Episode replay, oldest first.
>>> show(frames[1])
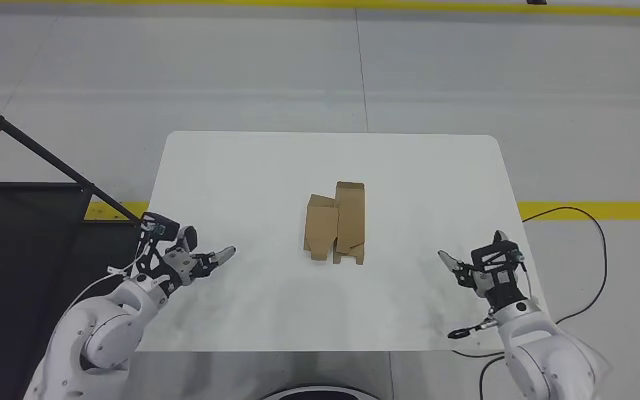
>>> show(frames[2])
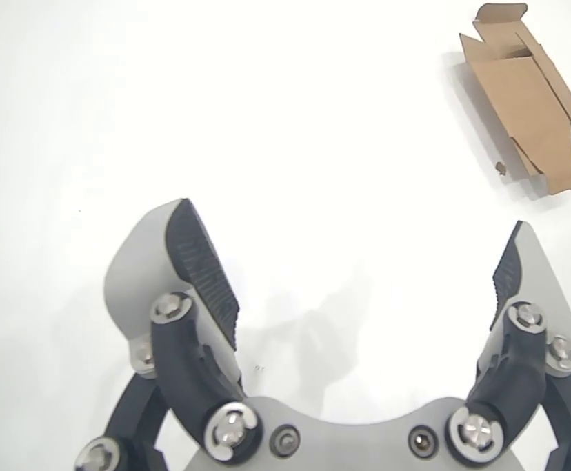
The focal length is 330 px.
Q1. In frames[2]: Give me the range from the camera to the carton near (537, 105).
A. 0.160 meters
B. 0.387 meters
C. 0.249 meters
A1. C

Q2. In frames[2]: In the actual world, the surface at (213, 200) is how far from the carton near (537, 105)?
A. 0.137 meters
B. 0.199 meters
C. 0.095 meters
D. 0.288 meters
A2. D

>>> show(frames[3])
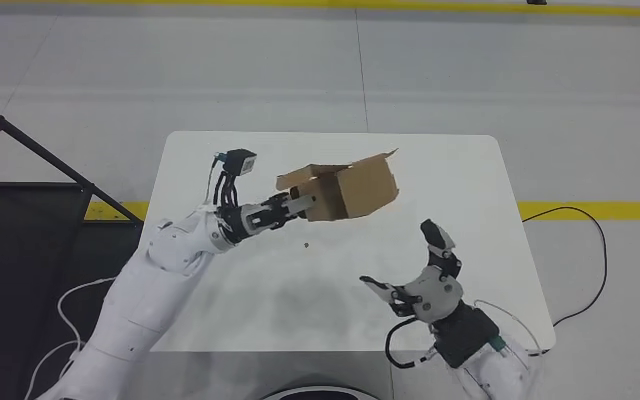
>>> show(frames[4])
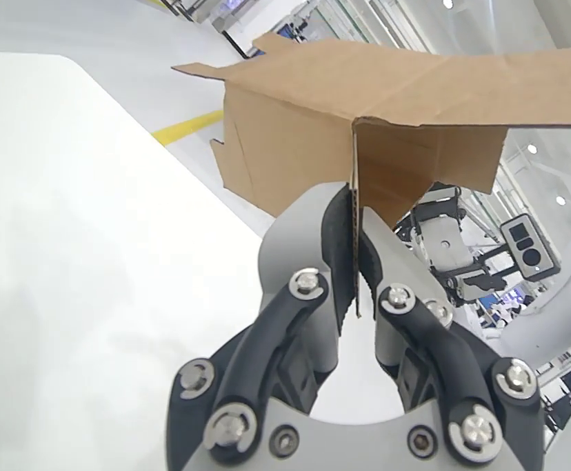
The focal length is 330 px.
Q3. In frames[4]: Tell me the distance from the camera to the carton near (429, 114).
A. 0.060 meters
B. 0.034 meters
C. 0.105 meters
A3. C

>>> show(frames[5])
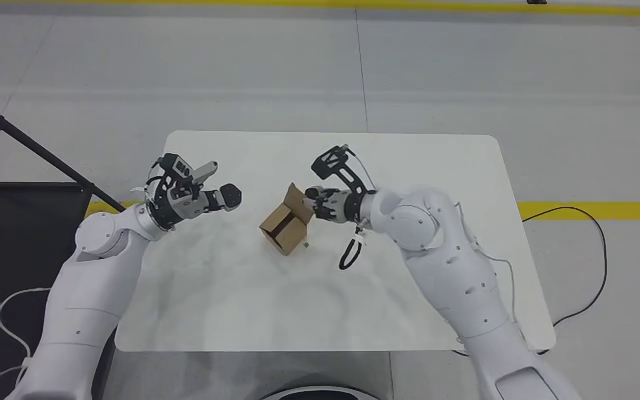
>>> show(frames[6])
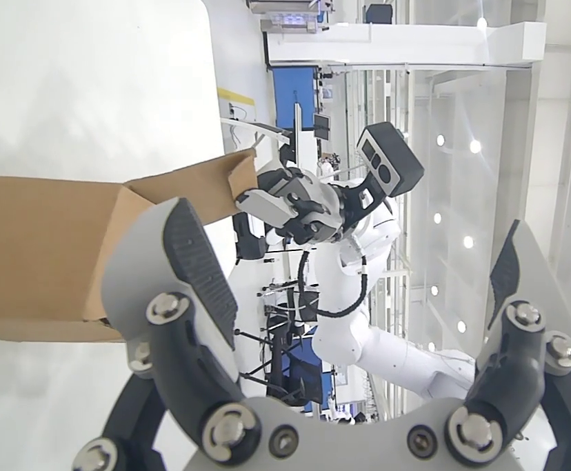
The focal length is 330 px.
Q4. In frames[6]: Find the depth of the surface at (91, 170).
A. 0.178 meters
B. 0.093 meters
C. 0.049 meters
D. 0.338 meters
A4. D

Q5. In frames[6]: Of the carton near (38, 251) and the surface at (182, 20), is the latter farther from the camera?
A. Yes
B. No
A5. A

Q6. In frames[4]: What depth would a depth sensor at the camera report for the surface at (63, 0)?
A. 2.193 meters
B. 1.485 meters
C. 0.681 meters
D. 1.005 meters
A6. A

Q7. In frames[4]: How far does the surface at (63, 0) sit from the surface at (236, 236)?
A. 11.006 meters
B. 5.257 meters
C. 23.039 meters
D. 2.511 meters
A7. D

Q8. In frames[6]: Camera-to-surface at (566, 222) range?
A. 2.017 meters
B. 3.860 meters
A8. B

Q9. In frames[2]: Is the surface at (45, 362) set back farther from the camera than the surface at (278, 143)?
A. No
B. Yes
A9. A

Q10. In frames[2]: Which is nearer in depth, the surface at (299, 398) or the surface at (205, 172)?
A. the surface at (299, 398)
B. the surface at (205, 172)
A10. A

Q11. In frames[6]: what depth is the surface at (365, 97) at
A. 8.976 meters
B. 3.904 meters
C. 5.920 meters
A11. C

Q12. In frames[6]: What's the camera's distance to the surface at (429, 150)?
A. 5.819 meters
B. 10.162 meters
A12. A

